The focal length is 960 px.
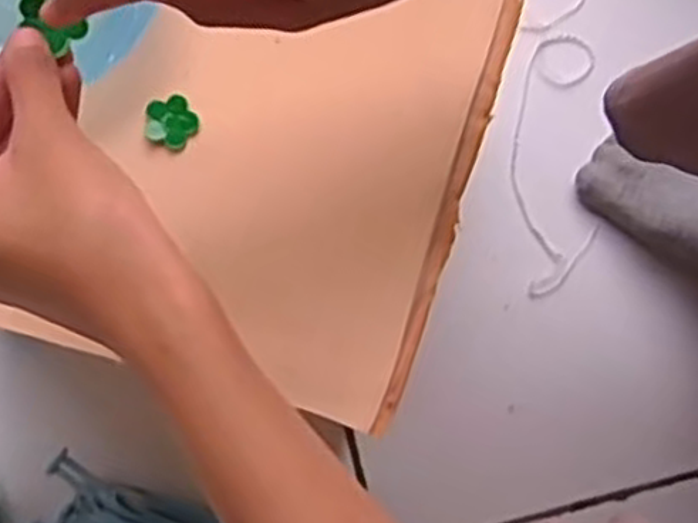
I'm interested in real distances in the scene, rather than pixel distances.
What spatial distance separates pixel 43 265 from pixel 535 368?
436mm

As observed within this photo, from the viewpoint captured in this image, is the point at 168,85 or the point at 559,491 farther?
the point at 559,491

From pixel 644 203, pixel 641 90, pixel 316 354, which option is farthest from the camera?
pixel 644 203

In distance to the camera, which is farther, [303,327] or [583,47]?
[583,47]

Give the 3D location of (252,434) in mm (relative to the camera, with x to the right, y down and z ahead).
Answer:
(-27, 48, 274)

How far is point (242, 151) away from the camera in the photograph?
1.387 feet

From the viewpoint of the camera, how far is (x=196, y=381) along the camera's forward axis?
0.889 feet

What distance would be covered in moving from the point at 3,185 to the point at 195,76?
0.506 ft

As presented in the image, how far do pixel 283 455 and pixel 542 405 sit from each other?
1.335 ft

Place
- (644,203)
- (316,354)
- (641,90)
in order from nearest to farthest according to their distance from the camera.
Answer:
1. (316,354)
2. (641,90)
3. (644,203)

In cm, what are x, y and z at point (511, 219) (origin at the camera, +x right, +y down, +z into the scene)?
(11.2, -2.9, 66.2)

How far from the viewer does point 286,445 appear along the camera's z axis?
0.912 feet

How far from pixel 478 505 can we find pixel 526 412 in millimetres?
69

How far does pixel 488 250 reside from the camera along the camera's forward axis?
26.09 inches

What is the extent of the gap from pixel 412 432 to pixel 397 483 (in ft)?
0.114

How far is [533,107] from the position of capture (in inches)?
26.16

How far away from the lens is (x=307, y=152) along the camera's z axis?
1.390ft

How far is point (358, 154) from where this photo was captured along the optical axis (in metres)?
0.423

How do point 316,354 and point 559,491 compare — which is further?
point 559,491

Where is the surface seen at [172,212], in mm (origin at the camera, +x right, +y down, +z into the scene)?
(-75, -21, 413)

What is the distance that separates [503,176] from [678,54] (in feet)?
0.766

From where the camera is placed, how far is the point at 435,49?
42.4 cm

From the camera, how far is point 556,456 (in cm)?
64.6
